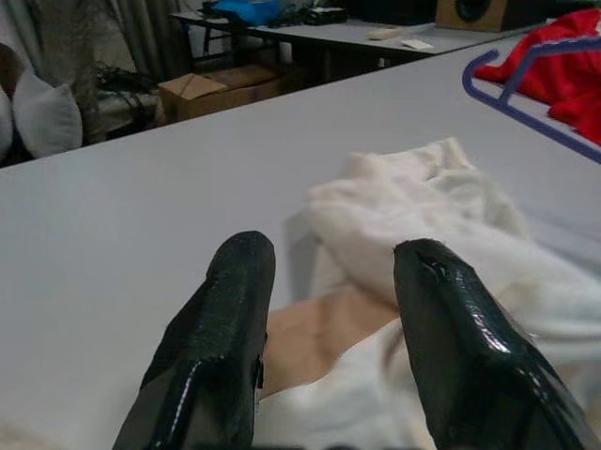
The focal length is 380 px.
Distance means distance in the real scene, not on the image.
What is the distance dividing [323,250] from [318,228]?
0.147 feet

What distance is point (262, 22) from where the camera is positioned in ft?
4.377

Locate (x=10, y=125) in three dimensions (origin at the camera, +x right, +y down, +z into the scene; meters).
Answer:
(-0.767, -0.278, 0.988)

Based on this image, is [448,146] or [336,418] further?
[448,146]

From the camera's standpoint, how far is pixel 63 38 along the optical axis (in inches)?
39.83

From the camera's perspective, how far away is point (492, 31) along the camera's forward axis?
3.355 feet

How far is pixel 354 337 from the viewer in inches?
7.06

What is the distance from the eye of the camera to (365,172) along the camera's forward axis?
292 mm

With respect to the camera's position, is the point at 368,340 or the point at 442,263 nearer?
the point at 442,263

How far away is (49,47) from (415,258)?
135.3 cm

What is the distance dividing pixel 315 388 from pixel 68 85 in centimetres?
116.3

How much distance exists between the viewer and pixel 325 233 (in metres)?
0.253

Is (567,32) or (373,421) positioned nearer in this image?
(373,421)

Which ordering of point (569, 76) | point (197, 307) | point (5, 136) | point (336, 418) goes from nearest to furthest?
point (197, 307), point (336, 418), point (569, 76), point (5, 136)

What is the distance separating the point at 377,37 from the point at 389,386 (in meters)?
1.057

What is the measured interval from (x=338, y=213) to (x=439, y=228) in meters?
0.064

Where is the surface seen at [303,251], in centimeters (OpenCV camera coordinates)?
(0.2, 1.8, 30.1)

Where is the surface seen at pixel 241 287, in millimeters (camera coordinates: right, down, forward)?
(-11, 11, 71)

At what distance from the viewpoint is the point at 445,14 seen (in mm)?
1101

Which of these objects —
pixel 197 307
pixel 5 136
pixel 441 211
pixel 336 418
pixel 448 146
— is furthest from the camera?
pixel 5 136

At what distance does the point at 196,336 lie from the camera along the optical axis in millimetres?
61

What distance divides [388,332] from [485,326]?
112 millimetres

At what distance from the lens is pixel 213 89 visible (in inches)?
49.80
